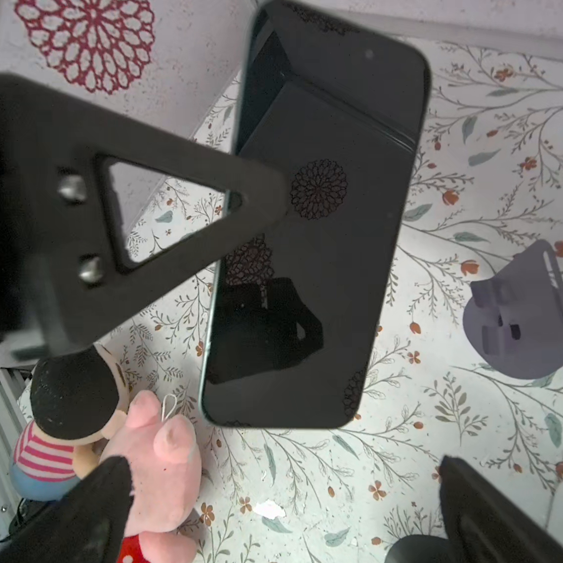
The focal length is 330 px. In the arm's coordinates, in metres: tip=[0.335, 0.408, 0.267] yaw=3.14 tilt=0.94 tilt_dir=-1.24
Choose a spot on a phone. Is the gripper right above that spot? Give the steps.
Phone: at (336, 85)
Where the gripper would land: (391, 448)
Offset right in the picture: about 0.028 m, after correcting for the viewing angle (in raw pixels, the point is left of the landing spot)
Offset up in the picture: about 0.116 m
Picture right, in the arm's axes = (cos(yaw), sin(yaw)) = (cos(3.14), sin(3.14)) = (-1.000, 0.002)
Picture up, in the arm's axes = (-sin(yaw), cos(yaw)) = (-0.002, -1.000)
Move = offset right * picture right + offset up * picture up = 0.028 * (-1.000, 0.002) + 0.116 * (-0.002, -1.000) = (-0.028, -0.116) m
Target = tip + move = (0.335, 0.408) + (-0.028, -0.116) = (0.307, 0.292) m
Length of the move = sqrt((-0.028)^2 + (-0.116)^2) = 0.119 m
Lined up (within 0.02 m)? 0.119 >= 0.02, so no
